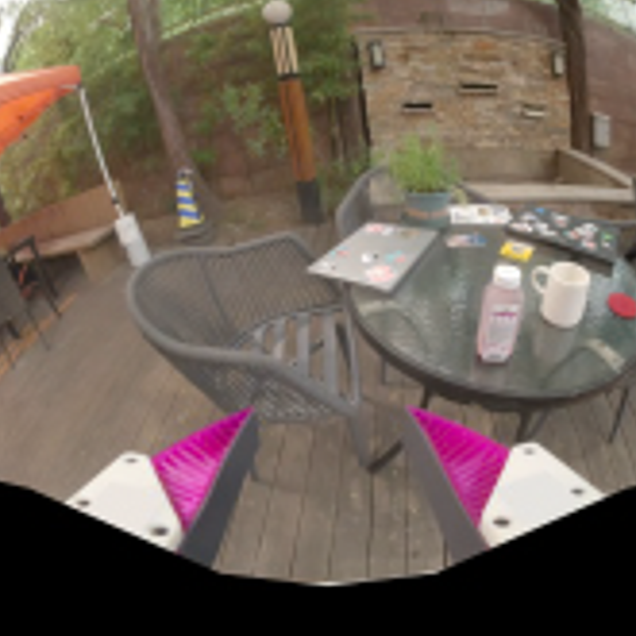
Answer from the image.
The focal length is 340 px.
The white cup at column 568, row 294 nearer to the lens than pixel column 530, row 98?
yes
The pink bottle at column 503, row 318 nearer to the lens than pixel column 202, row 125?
yes
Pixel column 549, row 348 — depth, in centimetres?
approx. 48.8 centimetres
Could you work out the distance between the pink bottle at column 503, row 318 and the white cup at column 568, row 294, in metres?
approx. 0.183 metres
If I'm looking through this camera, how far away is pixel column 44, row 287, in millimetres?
approx. 2529 millimetres
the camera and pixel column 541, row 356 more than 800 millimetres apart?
no
